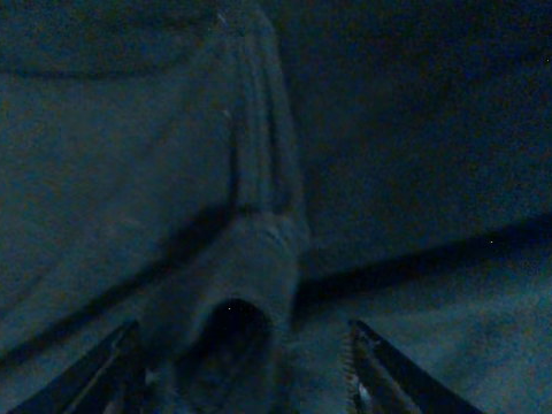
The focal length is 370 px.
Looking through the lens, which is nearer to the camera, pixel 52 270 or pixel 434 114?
pixel 434 114

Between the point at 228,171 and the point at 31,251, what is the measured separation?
0.074 metres

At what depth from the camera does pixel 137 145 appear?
0.111 m

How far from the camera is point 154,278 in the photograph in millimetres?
112

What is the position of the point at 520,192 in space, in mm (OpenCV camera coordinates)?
(60, -4, 97)

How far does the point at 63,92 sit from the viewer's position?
0.113 meters

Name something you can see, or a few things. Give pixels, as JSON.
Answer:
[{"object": "dark cloth", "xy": [245, 265]}]

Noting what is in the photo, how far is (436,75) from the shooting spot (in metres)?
0.097

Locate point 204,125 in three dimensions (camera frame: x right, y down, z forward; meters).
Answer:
(-0.021, -0.023, 0.107)

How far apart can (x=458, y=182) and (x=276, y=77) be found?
55mm

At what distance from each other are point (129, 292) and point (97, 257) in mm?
16

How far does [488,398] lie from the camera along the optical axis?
4.00 inches

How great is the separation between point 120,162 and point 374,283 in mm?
83

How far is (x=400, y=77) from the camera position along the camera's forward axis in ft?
0.323

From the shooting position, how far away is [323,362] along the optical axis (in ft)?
0.344

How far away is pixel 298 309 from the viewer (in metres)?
0.104
